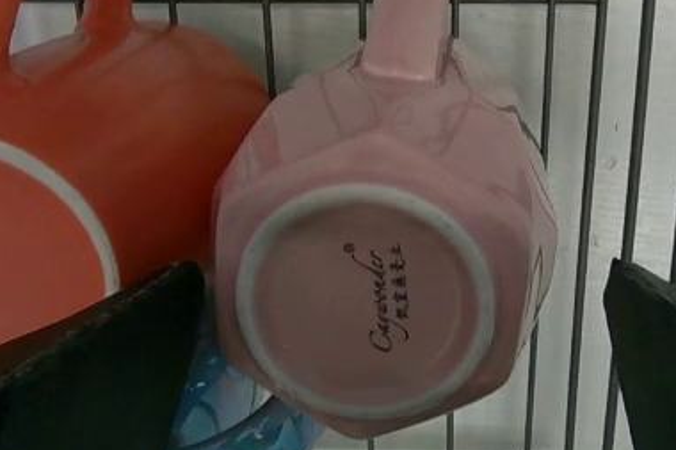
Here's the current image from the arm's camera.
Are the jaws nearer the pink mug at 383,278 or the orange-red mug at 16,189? the pink mug
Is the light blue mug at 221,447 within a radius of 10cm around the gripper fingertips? yes
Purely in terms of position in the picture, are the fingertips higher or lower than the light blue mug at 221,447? higher
